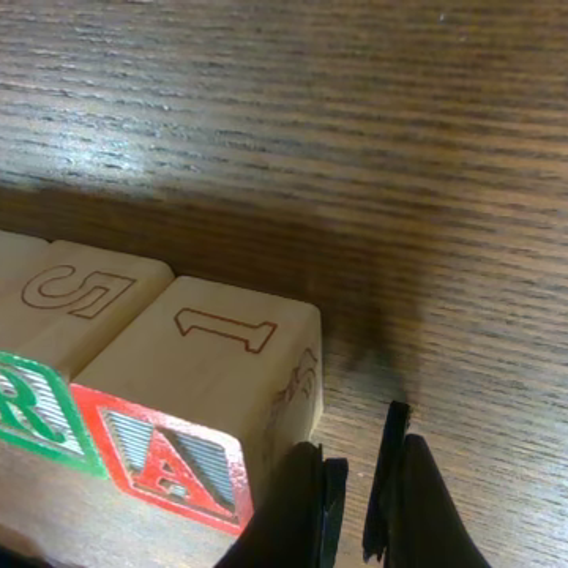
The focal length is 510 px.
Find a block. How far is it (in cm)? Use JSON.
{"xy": [198, 395], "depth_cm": 7.7}
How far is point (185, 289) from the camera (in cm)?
9.6
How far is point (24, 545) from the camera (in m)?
0.263
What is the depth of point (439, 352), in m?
0.089
